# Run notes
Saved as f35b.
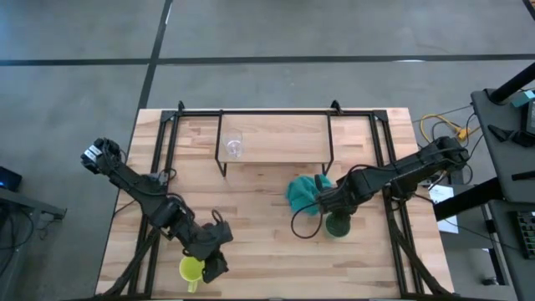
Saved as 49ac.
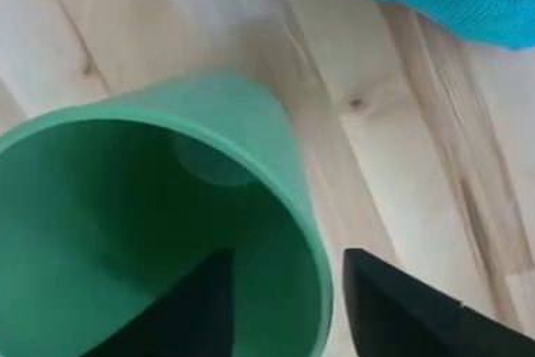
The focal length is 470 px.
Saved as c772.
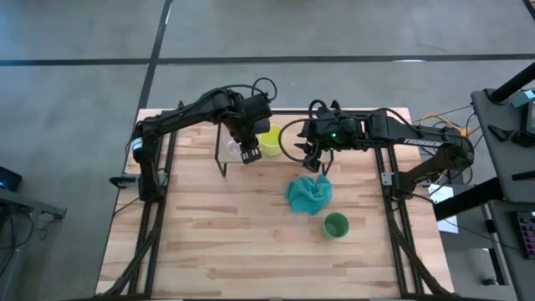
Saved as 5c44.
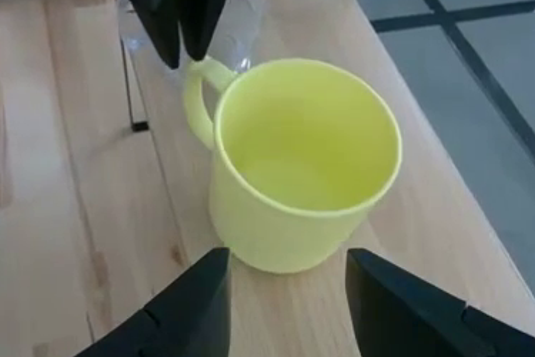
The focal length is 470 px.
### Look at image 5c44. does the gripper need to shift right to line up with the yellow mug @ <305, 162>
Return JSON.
{"result": true}

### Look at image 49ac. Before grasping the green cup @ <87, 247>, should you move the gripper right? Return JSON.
{"result": false}

